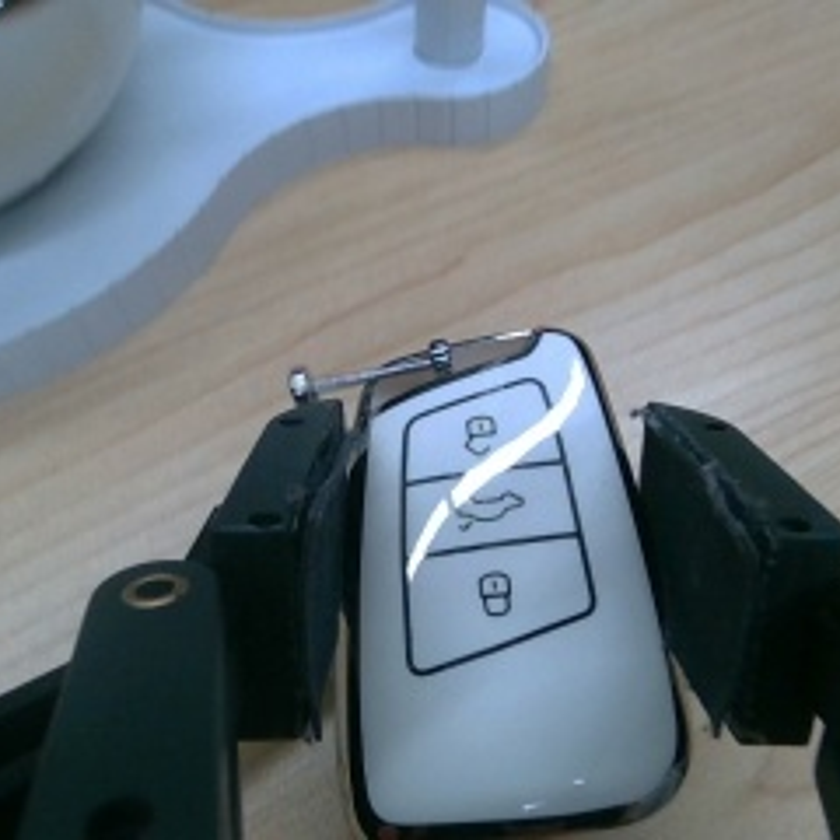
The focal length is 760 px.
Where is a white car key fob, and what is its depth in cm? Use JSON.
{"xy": [516, 715], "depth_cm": 8.2}
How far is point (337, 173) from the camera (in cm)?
21.0
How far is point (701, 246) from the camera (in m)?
0.192
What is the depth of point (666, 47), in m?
0.241
